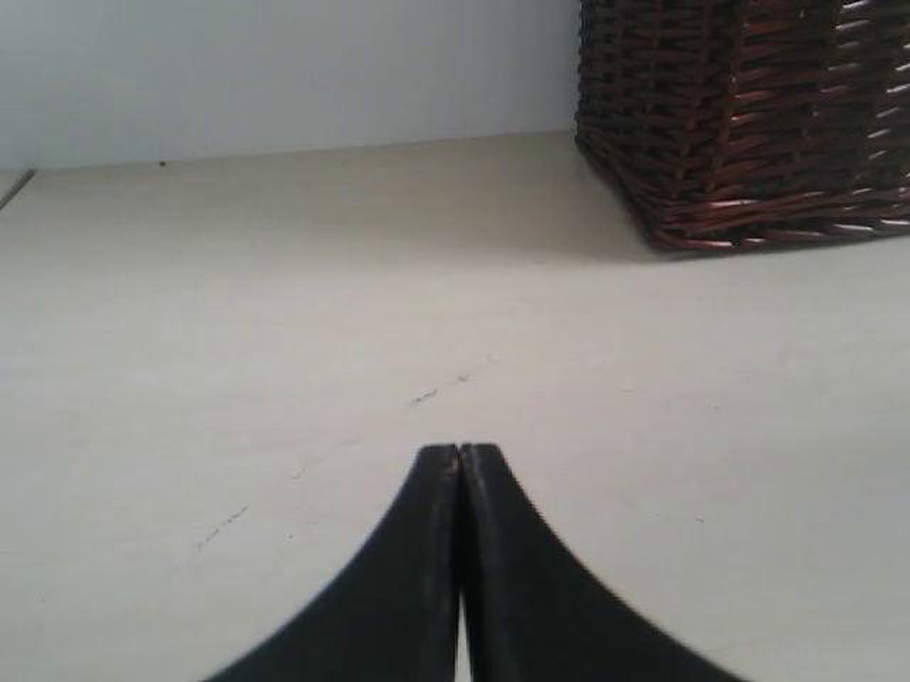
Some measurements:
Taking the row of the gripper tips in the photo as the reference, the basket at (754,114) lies above it.
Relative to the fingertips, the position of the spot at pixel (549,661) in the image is lower.
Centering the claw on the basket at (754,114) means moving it 18 centimeters to the right and 3 centimeters up.
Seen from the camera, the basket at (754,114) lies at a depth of 42 centimeters.
